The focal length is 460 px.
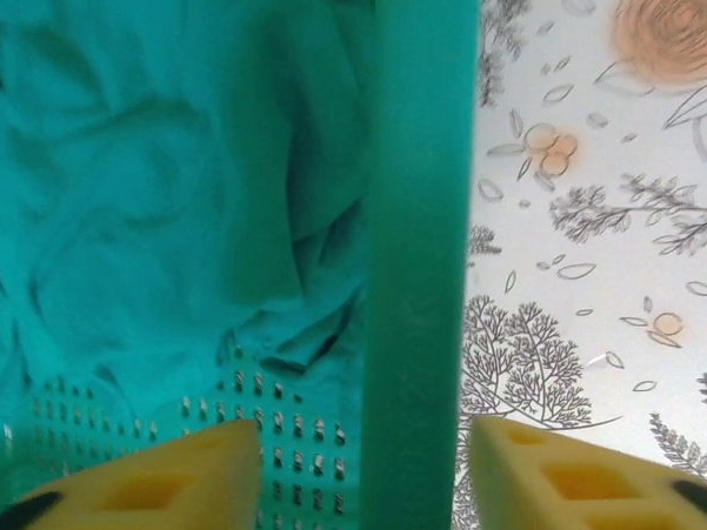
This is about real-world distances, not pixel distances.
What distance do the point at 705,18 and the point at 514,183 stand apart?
0.069 m

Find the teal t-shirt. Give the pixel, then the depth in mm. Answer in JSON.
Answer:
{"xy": [152, 187], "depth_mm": 177}

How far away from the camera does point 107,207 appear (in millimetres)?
184

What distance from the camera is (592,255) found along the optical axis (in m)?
0.149

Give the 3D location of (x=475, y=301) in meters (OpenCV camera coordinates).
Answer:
(0.043, 0.013, 0.162)

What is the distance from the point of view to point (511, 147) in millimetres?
153

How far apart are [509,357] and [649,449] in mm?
53

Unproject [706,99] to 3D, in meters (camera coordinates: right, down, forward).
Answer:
(0.105, -0.049, 0.135)

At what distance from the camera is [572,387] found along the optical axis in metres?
0.155

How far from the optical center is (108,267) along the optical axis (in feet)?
0.601

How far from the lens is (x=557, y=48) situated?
14.6 centimetres

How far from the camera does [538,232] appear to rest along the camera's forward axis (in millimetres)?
153

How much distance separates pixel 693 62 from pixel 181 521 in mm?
173

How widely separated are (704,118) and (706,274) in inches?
1.86

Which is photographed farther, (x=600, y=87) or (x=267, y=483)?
(x=267, y=483)

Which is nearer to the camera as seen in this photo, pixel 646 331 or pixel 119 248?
pixel 646 331

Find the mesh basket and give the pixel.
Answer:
[415,282]

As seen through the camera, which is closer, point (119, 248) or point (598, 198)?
point (598, 198)

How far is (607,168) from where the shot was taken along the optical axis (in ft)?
0.475
